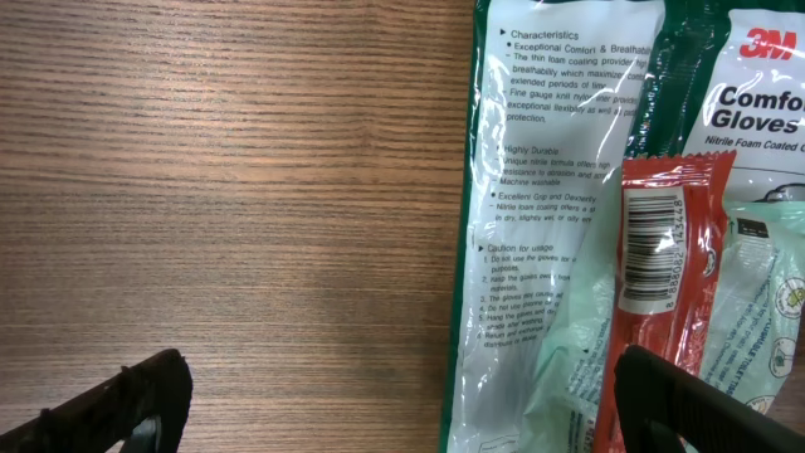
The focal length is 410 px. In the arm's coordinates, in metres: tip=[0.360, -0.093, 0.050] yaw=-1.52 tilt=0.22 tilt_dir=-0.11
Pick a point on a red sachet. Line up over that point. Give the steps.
Red sachet: pixel (674, 215)
Going straight down, the gripper lands at: (395, 281)
Gap right in the image ≈ 0.066 m
Gap up in the image ≈ 0.036 m
Image right, in the arm's axes = (cos(yaw), sin(yaw)) = (cos(-1.52), sin(-1.52)) = (0.051, -0.999)
Image up, in the arm's axes = (-sin(yaw), cos(yaw)) = (0.999, 0.051)
Move = gap right × image right + gap up × image up = 0.066 × (0.051, -0.999) + 0.036 × (0.999, 0.051) = (0.039, -0.064) m
Target = tip + move = (0.360, -0.093) + (0.039, -0.064) = (0.399, -0.157) m
Distance to move = √(0.039² + (-0.064)²) = 0.075 m
Lined up before moving (within 0.02 m)? 0.075 ≥ 0.02, so no
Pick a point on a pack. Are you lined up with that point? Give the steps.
Pack: pixel (560, 50)
Going straight down, the gripper lands at: (395, 281)
Gap right in the image ≈ 0.049 m
Gap up in the image ≈ 0.079 m
Image right, in the arm's axes = (cos(yaw), sin(yaw)) = (cos(-1.52), sin(-1.52)) = (0.051, -0.999)
Image up, in the arm's axes = (-sin(yaw), cos(yaw)) = (0.999, 0.051)
Move = gap right × image right + gap up × image up = 0.049 × (0.051, -0.999) + 0.079 × (0.999, 0.051) = (0.081, -0.045) m
Target = tip + move = (0.360, -0.093) + (0.081, -0.045) = (0.441, -0.138) m
Distance to move = √(0.081² + (-0.045)²) = 0.093 m
Lined up (within 0.02 m)? 0.093 ≥ 0.02, so no
